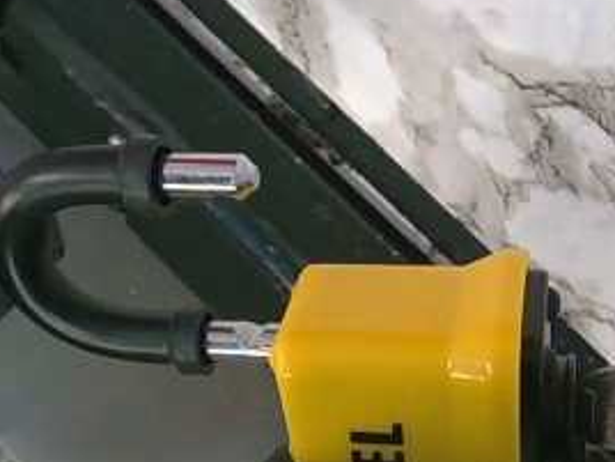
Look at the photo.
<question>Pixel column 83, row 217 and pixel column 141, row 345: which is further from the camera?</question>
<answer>Pixel column 83, row 217.</answer>
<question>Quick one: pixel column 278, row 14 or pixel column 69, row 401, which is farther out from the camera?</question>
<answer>Pixel column 69, row 401.</answer>
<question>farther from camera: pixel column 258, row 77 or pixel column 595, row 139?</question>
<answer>Pixel column 258, row 77.</answer>
